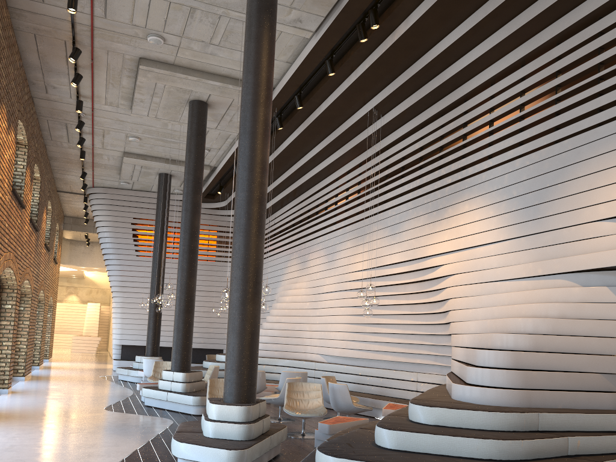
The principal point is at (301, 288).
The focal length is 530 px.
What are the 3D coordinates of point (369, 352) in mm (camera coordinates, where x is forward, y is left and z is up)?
(10871, -1390, -1321)

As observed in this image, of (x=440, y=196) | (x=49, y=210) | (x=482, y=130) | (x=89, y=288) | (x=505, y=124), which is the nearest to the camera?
(x=505, y=124)

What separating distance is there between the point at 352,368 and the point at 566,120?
6.51 m

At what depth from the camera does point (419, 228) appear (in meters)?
8.95

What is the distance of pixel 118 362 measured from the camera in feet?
59.1

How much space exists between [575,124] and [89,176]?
14.5m

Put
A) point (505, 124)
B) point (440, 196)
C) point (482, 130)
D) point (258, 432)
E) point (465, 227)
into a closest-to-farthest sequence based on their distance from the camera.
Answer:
point (258, 432)
point (505, 124)
point (465, 227)
point (440, 196)
point (482, 130)

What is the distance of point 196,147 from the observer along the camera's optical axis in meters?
10.3

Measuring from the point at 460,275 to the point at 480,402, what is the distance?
3.08 meters

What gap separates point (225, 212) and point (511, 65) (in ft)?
41.7

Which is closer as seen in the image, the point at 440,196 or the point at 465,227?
the point at 465,227

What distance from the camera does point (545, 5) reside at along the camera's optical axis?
6.17 metres

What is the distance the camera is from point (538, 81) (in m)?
6.78

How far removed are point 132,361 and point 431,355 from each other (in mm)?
11759

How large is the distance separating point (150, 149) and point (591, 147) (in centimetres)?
1089

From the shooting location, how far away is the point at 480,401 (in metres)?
5.13

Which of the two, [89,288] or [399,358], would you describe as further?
[89,288]

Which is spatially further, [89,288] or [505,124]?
[89,288]

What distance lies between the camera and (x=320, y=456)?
14.3 ft

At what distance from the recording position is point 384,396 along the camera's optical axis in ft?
34.6

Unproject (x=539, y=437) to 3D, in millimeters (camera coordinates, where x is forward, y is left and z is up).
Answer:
(4460, -2002, -1255)

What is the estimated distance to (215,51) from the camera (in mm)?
8848

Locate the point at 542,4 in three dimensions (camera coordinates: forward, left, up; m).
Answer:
(6.21, -2.82, 3.32)
